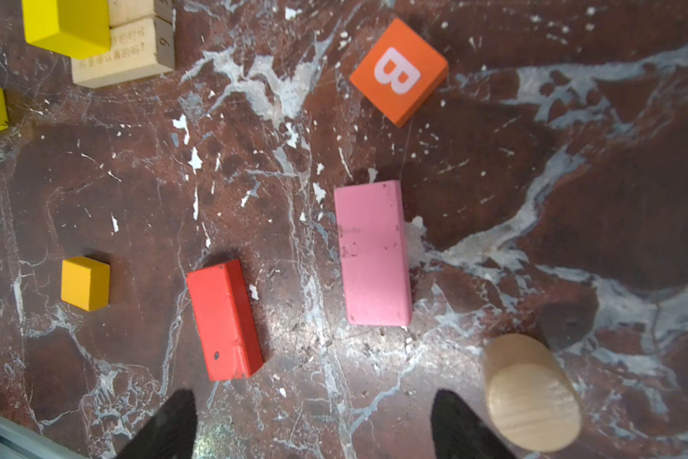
Query: With the gripper opened to 10 millimeters, will the pink brick @ (370, 219) fit between the fingers?
[a] No
[b] Yes
Result: a
Query: How wide does the hand have to open to take the placed yellow cube @ (83, 271)?
Result: 34 millimeters
Query: Figure out whether the cylinder @ (533, 405) or the placed yellow cube @ (83, 271) is nearer the camera.
[a] the placed yellow cube
[b] the cylinder
Result: b
Query: Length of the pink brick @ (370, 219)?
[a] 113 millimeters
[b] 32 millimeters
[c] 60 millimeters
Result: c
